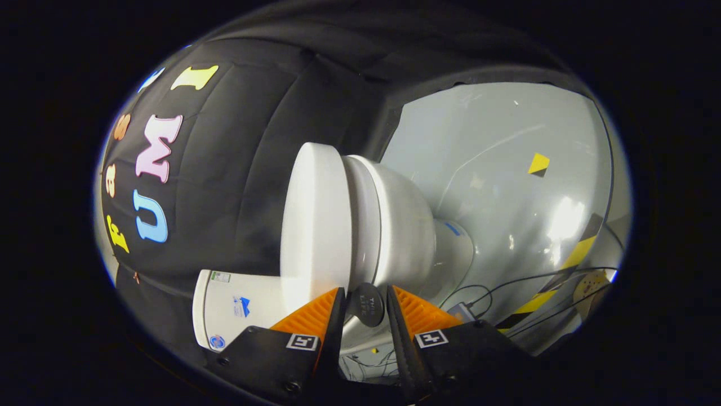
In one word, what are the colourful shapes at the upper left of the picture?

letters

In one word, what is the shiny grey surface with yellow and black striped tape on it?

floor

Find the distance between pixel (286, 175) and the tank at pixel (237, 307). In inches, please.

24.2

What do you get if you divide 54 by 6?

Dividing 54 by 6 gives 9.

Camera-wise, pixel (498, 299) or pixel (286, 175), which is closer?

pixel (498, 299)

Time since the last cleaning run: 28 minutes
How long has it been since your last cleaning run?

28 minutes

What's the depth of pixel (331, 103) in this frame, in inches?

26.5

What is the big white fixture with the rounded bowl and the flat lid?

a toilet

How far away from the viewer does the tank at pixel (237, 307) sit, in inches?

12.3

